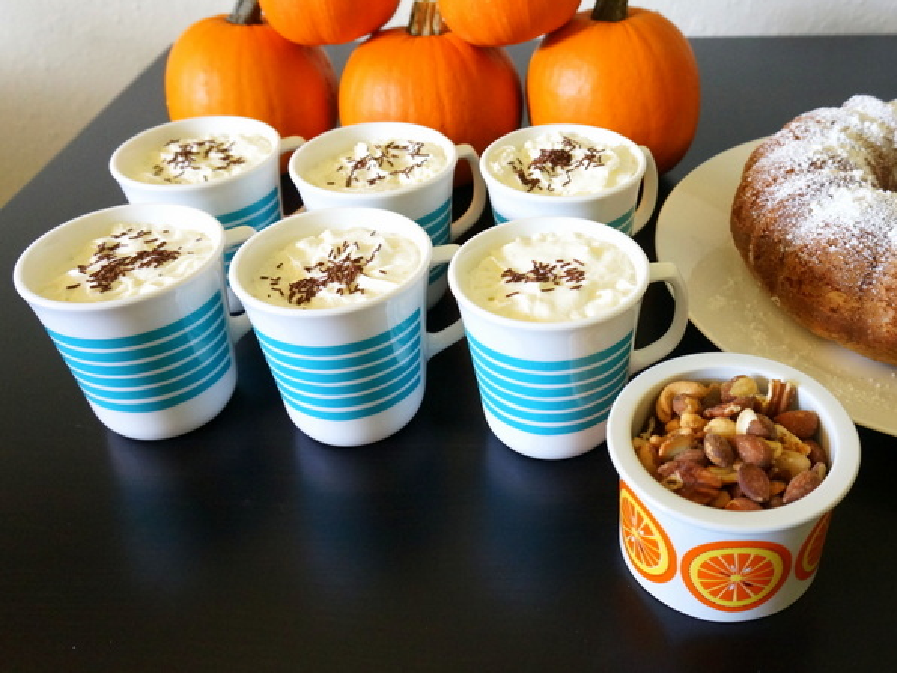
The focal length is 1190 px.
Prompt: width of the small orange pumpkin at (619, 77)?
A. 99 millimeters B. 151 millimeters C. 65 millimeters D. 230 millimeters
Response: A

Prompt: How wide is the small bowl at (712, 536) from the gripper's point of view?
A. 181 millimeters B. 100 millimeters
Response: B

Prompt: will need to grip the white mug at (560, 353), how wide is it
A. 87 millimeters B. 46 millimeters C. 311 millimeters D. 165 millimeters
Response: A

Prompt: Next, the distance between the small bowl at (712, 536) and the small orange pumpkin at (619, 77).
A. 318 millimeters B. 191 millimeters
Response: A

